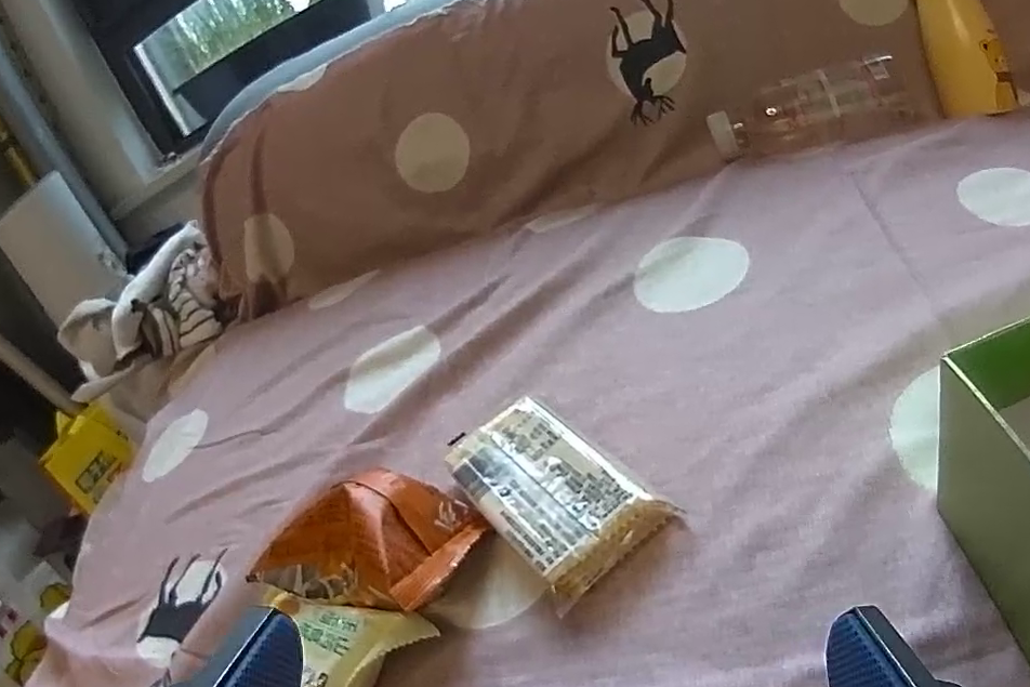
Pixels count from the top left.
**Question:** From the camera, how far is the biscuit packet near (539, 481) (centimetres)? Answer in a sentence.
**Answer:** In camera coordinates, the biscuit packet near (539, 481) has a depth of 27.7 centimetres.

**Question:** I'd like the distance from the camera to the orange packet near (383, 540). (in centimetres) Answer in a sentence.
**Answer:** In this image, the depth of the orange packet near (383, 540) is roughly 23.6 centimetres.

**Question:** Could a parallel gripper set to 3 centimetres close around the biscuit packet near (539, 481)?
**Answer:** No.

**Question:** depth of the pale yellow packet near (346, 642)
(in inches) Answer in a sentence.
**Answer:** The camera is separated from the pale yellow packet near (346, 642) by 9.3 inches.

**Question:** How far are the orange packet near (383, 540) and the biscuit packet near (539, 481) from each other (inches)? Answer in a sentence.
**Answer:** The distance of the orange packet near (383, 540) from the biscuit packet near (539, 481) is about 2.8 inches.

